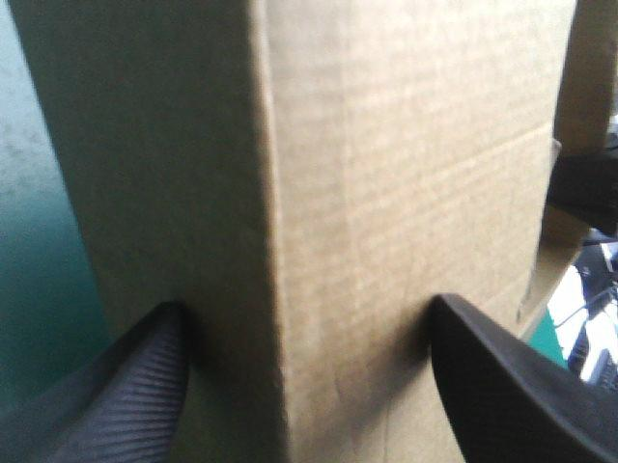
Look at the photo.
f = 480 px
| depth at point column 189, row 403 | 13.5 cm. |
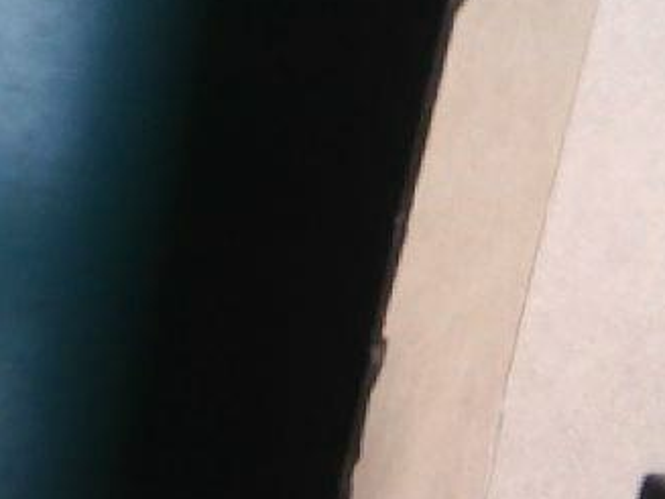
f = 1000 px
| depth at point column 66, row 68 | 15.0 cm. |
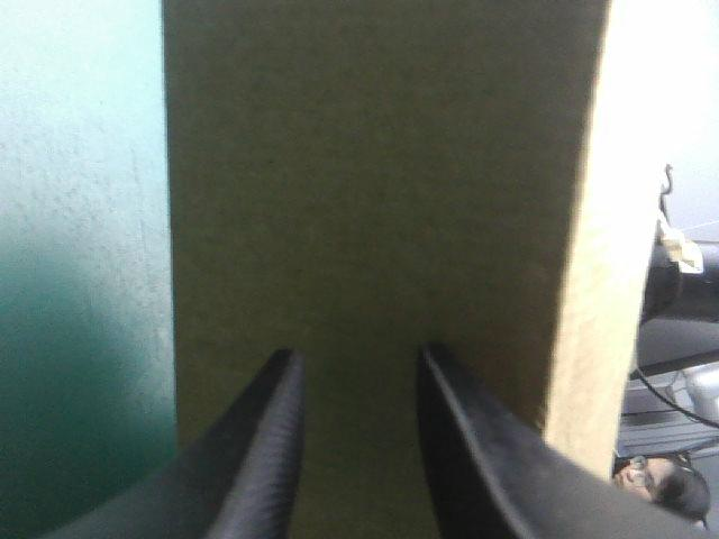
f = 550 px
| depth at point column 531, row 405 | 11.5 cm. |
